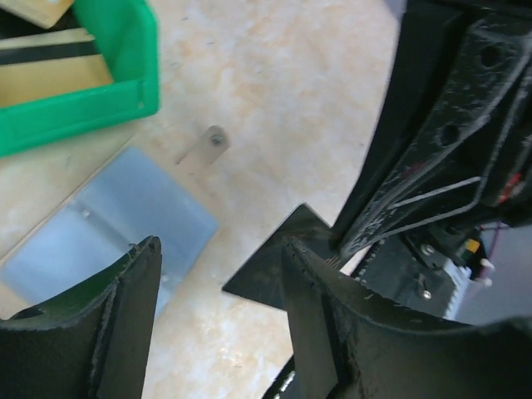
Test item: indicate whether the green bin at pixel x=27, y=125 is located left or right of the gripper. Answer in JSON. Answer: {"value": "left"}
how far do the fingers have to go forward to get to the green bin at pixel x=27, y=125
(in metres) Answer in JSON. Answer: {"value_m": 0.09}
